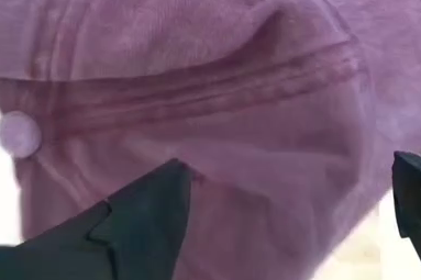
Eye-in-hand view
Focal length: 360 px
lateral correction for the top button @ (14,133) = Left
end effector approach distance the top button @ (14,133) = 0.5 in
